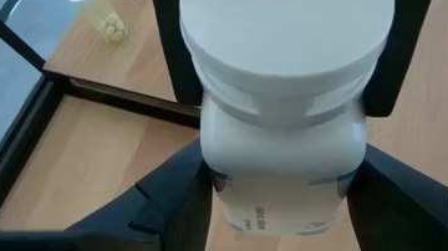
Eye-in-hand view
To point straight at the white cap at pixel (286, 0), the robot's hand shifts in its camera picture up.
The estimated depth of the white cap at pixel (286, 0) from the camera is 0.067 metres.
